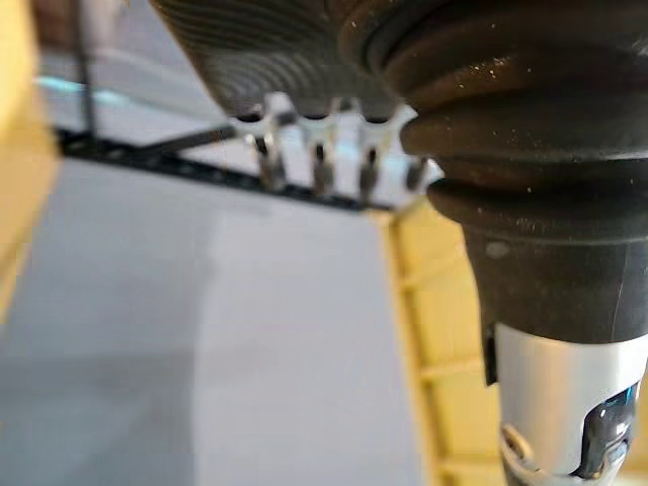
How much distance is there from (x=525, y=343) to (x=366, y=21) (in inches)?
4.01

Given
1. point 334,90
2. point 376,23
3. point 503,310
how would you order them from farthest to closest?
point 503,310 > point 334,90 > point 376,23

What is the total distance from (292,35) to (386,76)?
0.021 metres

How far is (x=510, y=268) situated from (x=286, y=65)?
0.272 ft

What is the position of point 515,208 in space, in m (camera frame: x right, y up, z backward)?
(0.040, 0.010, -0.067)

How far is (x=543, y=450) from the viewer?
114 millimetres

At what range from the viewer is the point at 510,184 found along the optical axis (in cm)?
7.2

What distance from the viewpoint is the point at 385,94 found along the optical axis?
0.264 feet

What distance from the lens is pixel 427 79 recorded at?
56 mm

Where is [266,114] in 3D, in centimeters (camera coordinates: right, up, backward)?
(-2.9, 6.0, -13.1)

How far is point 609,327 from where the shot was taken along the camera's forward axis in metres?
0.087

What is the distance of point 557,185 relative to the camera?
0.059 meters

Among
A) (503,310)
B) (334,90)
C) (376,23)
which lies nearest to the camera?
(376,23)

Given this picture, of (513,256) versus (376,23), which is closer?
(376,23)

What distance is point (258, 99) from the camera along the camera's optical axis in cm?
10.7

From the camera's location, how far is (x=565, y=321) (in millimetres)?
90

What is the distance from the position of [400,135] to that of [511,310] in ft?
0.218

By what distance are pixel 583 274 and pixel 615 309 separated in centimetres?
1.5

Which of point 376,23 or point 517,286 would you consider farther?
point 517,286

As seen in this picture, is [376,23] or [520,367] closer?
[376,23]

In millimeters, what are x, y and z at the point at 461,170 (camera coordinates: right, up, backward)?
(31, 20, -74)

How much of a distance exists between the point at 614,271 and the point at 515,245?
0.023 metres

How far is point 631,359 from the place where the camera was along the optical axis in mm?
93
